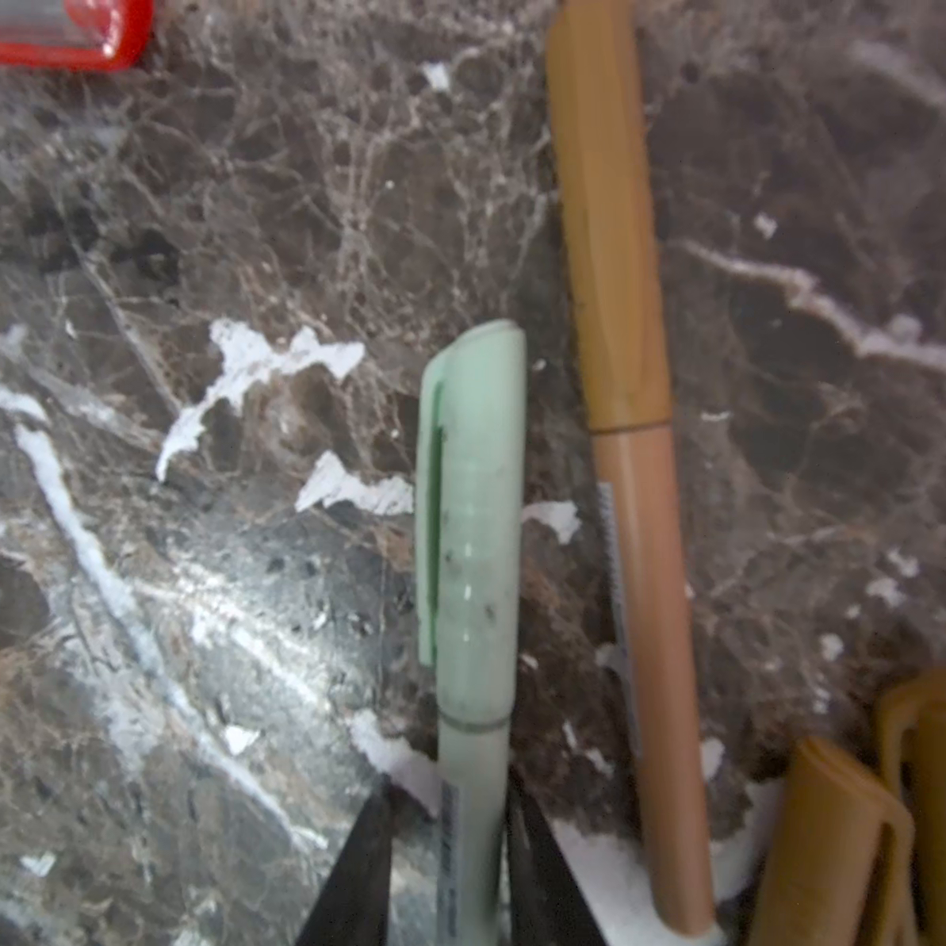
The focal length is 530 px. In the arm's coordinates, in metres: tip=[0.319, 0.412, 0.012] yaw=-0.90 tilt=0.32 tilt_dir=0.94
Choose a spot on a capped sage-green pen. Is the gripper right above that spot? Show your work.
Capped sage-green pen: at (472, 576)
Spot straight below the gripper: (446, 781)
Offset right in the picture ≈ 0.005 m
Offset up in the picture ≈ 0.038 m
Picture right, in the arm's axes = (cos(yaw), sin(yaw)) = (cos(-0.90), sin(-0.90)) = (0.622, -0.783)
Picture up, in the arm's axes = (-sin(yaw), cos(yaw)) = (0.783, 0.622)
Move = offset right × picture right + offset up × picture up = 0.005 × (0.622, -0.783) + 0.038 × (0.783, 0.622) = (0.033, 0.020) m
Goal = tip + move = (0.319, 0.412) + (0.033, 0.020) = (0.352, 0.432) m
Length of the move = √(0.033² + 0.020²) = 0.039 m
Lined up (within 0.02 m)? 0.039 ≥ 0.02, so no
